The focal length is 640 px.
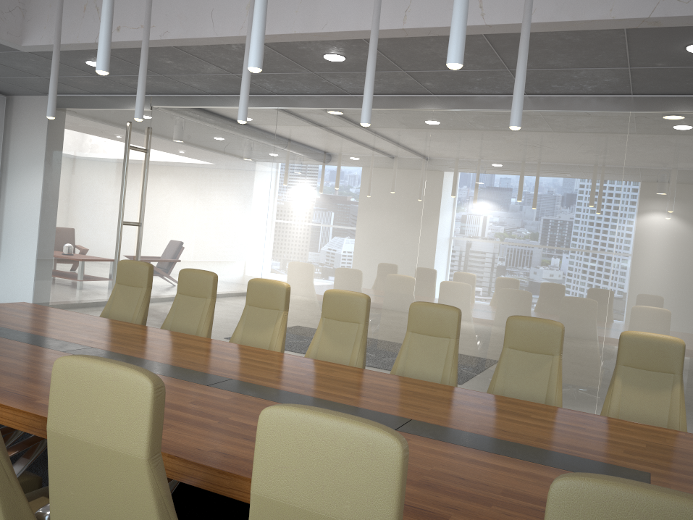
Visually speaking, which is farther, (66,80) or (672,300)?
(66,80)

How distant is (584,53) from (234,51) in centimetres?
314

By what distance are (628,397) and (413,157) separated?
3.57 meters

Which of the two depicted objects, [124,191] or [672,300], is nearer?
[672,300]

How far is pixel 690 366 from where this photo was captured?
594 centimetres

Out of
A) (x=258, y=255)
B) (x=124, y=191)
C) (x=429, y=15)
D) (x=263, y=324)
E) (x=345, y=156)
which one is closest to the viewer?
(x=429, y=15)

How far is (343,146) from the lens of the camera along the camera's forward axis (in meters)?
7.50

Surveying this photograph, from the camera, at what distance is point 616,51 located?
4.93 metres

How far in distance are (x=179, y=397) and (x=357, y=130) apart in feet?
15.1

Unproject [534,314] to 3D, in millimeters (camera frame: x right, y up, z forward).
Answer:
(1920, -559, 6554)

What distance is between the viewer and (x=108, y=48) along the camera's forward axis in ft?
11.5

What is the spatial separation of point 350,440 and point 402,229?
5.61m

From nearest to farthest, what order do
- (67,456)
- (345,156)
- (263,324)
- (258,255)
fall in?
(67,456), (263,324), (345,156), (258,255)

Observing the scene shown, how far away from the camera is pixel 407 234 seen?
7150mm

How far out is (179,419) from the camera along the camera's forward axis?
317cm

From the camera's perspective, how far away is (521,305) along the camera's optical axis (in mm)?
6608

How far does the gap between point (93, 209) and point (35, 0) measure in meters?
3.26

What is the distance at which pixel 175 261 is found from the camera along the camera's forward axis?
855cm

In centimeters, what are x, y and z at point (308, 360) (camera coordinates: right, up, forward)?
(-29, -77, 494)

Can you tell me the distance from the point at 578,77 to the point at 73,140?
7.06 metres

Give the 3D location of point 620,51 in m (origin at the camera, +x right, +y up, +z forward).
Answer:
(2.10, 1.61, 4.91)

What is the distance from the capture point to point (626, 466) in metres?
3.14
